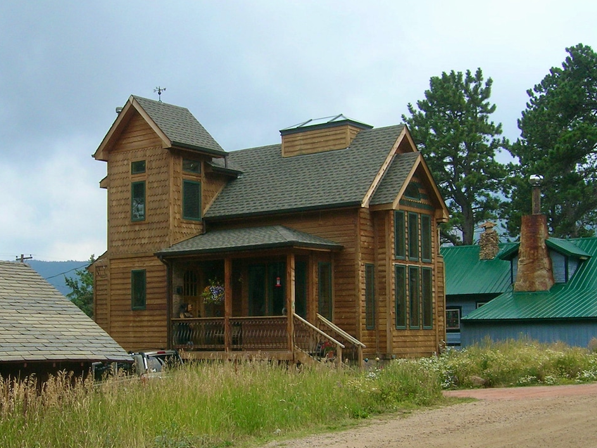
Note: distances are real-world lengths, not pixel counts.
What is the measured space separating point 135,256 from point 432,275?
9.56 meters

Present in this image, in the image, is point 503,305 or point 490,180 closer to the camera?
point 503,305

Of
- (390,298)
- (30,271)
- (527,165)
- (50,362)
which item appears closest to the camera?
(50,362)

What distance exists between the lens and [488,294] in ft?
131

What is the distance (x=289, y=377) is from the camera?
18.1m

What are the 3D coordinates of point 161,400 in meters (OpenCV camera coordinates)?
(-2.25, 2.90, 15.04)

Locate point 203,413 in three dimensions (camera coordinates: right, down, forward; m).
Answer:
(-1.52, 3.04, 14.75)

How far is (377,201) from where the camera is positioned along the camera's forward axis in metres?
27.6

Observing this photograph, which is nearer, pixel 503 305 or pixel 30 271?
pixel 30 271

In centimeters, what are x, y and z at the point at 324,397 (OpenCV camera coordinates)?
(48, 321, 1712)

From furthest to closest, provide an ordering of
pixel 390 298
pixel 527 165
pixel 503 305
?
pixel 527 165 > pixel 503 305 > pixel 390 298

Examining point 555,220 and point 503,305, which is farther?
point 555,220

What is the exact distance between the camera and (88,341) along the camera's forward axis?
776 inches

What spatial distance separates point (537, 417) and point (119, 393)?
7041 mm

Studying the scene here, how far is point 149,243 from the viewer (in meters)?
29.4

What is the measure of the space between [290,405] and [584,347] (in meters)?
19.7

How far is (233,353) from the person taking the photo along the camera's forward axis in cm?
2610

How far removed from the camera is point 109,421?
44.3 feet

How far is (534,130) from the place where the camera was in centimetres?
5408

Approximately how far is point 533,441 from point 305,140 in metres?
20.0

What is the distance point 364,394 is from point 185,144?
1338 cm

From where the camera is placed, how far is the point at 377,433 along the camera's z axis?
14.8m

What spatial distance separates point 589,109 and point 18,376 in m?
41.5
